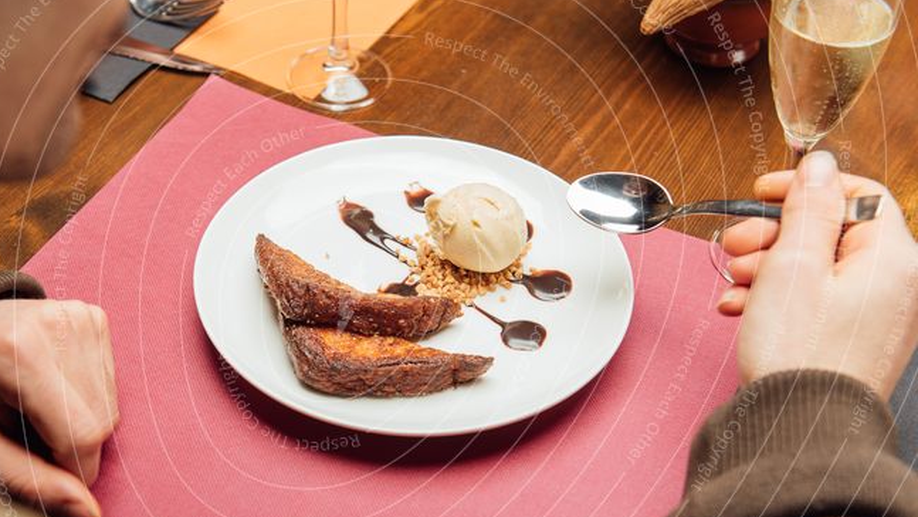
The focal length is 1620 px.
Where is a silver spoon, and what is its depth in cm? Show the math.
Position in the image: (659, 206)
Edge pixels: (568, 200), (877, 212)
Size in pixels = sqrt((877 - 568)^2 + (212 - 200)^2) = 309 px
True size ≈ 19.2 cm
Distance = focal length * true size / size in pixels = 1620 * 19.2 / 309 = 100.7 cm
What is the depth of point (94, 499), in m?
0.859
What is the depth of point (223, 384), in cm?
91.4
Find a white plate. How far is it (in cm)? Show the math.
Position in the image: (368, 269)
Edge pixels: (202, 247), (627, 316)
Size in pixels = sqrt((627 - 202)^2 + (316 - 247)^2) = 431 px
True size ≈ 25.7 cm
Distance = focal length * true size / size in pixels = 1620 * 25.7 / 431 = 96.6 cm
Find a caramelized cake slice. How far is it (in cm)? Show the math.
Position in the image: (375, 364)
Edge pixels: (288, 354), (487, 369)
Size in pixels = sqrt((487 - 288)^2 + (369 - 354)^2) = 200 px
True size ≈ 10.9 cm
Distance = focal length * true size / size in pixels = 1620 * 10.9 / 200 = 88.3 cm
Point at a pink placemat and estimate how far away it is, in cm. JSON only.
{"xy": [373, 500], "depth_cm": 85.6}
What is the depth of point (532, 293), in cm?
96.3
